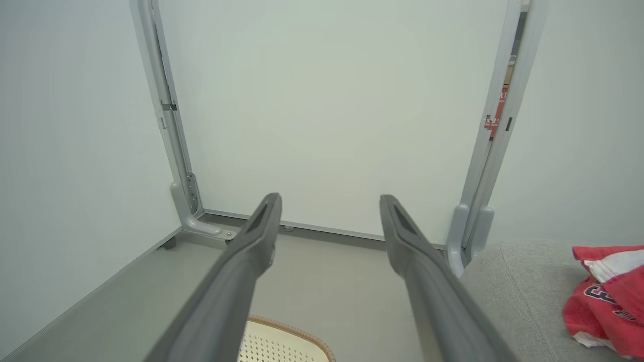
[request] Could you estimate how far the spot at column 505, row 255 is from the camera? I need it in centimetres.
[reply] The camera is 39.5 centimetres from the spot at column 505, row 255.
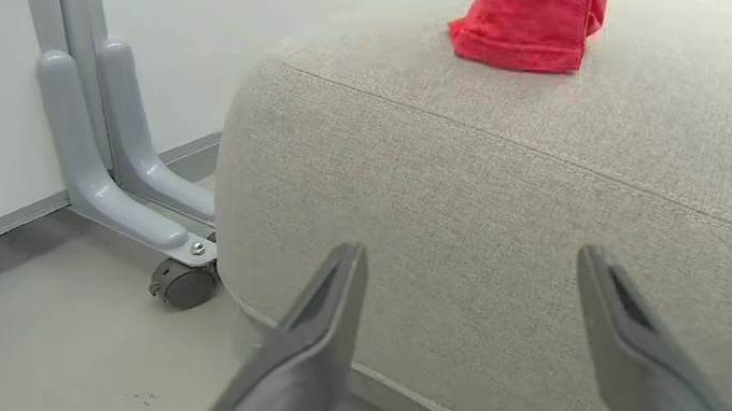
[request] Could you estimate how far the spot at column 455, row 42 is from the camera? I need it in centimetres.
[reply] The camera is 36.9 centimetres from the spot at column 455, row 42.
